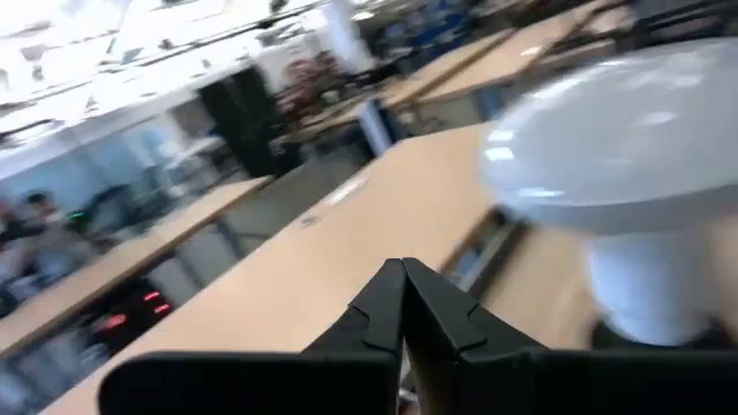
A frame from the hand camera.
Seen from the camera, pixel 310,27 lies at a depth of 463 centimetres.
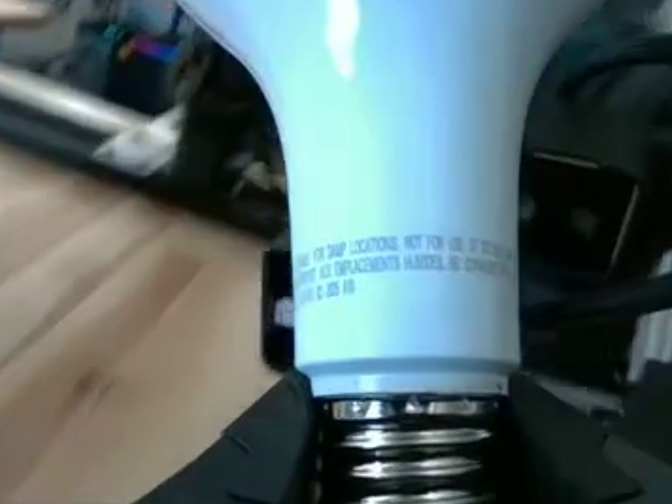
Seen from the camera, pixel 223,133 lies at a depth of 50 centimetres.
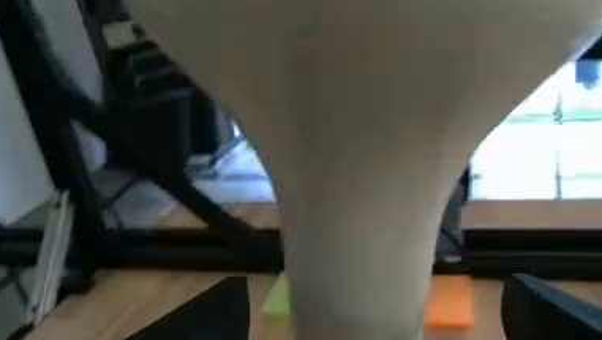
Seen from the camera, pixel 41,70 lies at a depth of 55 centimetres.
